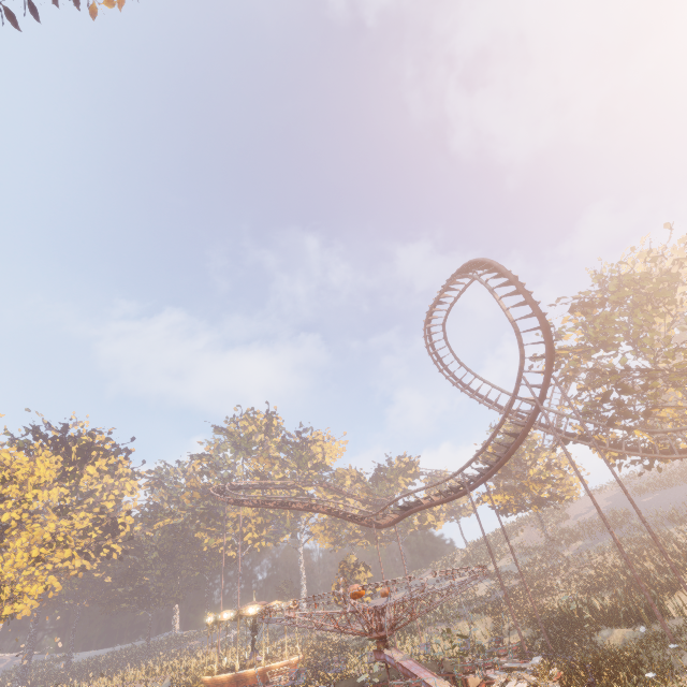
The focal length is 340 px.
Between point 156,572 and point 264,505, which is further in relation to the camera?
point 156,572

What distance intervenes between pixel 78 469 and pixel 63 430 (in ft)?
40.9

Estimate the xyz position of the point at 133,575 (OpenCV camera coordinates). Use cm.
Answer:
(-3433, 3801, 5619)

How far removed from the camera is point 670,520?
119ft

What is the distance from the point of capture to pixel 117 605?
56656mm

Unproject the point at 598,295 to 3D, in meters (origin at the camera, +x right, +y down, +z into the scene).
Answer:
(22.23, -4.17, 29.95)

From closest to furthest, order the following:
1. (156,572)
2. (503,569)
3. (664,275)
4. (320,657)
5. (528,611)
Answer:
(664,275), (528,611), (320,657), (503,569), (156,572)

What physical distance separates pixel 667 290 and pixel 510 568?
3991 centimetres

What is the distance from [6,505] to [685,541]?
56488 millimetres

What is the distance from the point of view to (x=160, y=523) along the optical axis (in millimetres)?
68438

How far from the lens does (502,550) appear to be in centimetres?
5350

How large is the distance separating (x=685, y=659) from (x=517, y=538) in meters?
54.4

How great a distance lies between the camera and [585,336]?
24656mm

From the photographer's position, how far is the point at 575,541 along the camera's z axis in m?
44.0

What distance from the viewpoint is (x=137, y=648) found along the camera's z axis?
63.2 meters

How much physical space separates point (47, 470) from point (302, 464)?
137 feet

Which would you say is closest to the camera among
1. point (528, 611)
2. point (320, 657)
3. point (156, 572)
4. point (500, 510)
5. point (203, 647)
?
point (528, 611)

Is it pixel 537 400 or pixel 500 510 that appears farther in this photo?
pixel 500 510

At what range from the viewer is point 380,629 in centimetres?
1430

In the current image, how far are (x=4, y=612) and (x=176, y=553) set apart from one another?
38.2m

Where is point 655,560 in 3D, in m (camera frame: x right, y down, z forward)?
(24.01, 16.74, 26.45)

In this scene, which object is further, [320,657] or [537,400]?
[320,657]

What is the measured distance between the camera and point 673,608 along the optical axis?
704 inches
